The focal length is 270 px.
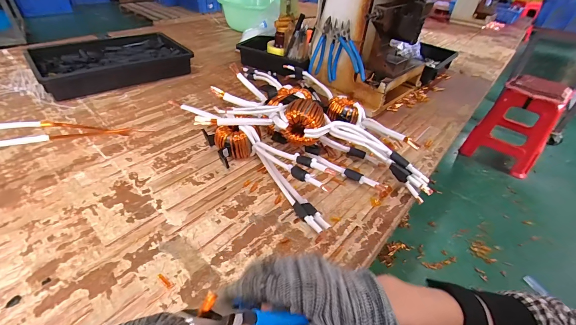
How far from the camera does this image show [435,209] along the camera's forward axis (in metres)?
1.400

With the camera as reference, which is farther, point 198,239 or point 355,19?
point 355,19

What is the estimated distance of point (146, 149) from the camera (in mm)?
541

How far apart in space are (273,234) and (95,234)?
0.250 m

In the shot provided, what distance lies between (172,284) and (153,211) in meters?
0.130

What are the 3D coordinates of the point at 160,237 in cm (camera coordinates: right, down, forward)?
(-18.0, 10.6, 38.9)

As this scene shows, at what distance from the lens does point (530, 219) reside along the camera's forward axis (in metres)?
1.478

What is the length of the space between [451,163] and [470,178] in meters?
0.169

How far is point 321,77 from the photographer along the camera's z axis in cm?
80.2

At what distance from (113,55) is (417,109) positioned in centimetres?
89.0

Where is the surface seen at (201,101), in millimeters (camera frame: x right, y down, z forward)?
(-224, -156, 709)

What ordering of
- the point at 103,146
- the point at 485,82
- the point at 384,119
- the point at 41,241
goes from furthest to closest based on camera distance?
the point at 485,82
the point at 384,119
the point at 103,146
the point at 41,241

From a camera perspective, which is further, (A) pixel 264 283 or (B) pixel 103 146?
(B) pixel 103 146

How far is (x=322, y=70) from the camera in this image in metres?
0.790

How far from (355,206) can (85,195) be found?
17.32 inches

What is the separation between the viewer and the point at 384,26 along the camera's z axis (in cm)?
62.2

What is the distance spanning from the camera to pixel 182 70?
2.655 feet

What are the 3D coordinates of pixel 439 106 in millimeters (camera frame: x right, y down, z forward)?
(454, -166, 820)

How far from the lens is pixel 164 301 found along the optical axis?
1.060 feet

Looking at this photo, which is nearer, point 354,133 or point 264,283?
point 264,283

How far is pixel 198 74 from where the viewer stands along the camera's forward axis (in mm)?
838

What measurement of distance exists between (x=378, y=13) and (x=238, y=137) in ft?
1.332

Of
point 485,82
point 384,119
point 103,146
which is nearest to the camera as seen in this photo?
point 103,146
